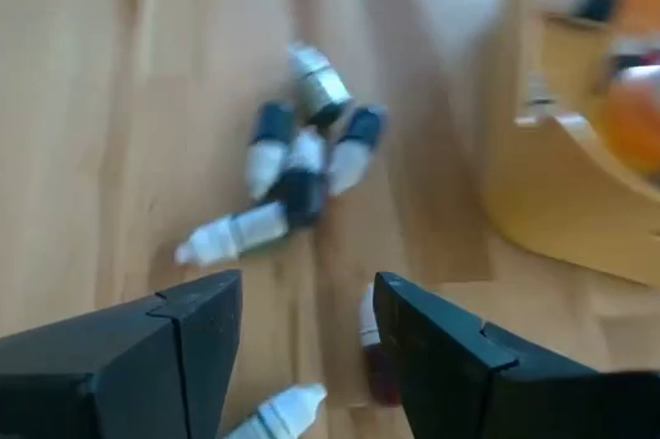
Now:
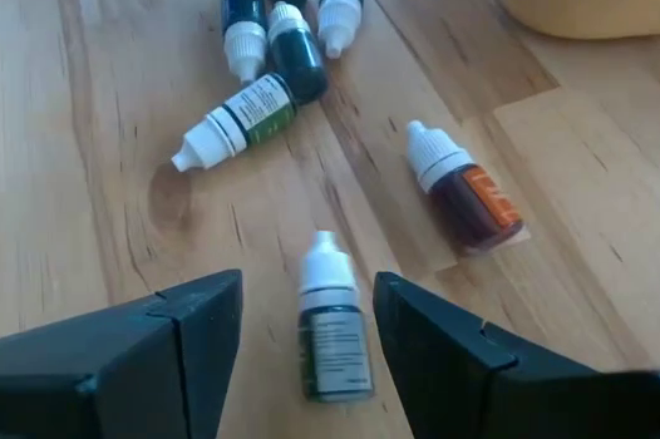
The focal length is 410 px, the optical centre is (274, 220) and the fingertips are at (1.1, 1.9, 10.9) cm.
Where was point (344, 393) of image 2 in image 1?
out of view
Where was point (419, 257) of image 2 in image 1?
[342, 393]
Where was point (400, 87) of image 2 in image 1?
[377, 239]
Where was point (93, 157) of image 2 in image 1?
[110, 217]
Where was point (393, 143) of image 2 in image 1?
[354, 289]
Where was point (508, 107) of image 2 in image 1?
[452, 285]
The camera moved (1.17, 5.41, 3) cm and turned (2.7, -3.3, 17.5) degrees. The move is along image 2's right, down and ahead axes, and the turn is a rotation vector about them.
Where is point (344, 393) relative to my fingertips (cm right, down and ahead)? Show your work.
Match in image 1: out of view, so can't triangulate
Depth by eye ~ 10.4 cm
Right of the camera = (x - centre x) * depth / focal length = (344 - 274) * 10.4 / 410 = 1.8 cm
Down from the camera = (y - centre y) * depth / focal length = (393 - 220) * 10.4 / 410 = 4.4 cm
From the fingertips = (right, down, depth) - fingertips = (1.8, 4.4, 10.4) - (1.1, 1.9, 10.9) = (0.7, 2.5, -0.5) cm
Between the fingers? no
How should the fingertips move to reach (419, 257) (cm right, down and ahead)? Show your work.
Match in image 1: (342, 393)
Lens distortion: small
With the camera's turn undone = (342, 393) rotated by (-2.7, 3.3, -17.5) degrees = (422, 385)
Shift in y = 385 - 257 = 128 px
Pixels from centre = 385 - 220 = 165 px
Depth = (focal length * move down - pixels from centre * move ahead) / shift = (410 * 5.41 - 165 * 3) / 128 = (2218.1 - 495) / 128 = 1723.1 / 128 = 13.5 cm
Right of the camera = (x - centre x) * depth / focal length = (419 - 274) * 13.5 / 410 = 4.8 cm
Down from the camera = (y - centre y) * depth / focal length = (257 - 220) * 13.5 / 410 = 1.2 cm
From the fingertips = (right, down, depth) - fingertips = (4.8, 1.2, 13.5) - (1.1, 1.9, 10.9) = (3.7, -0.7, 2.6) cm
Between the fingers? no
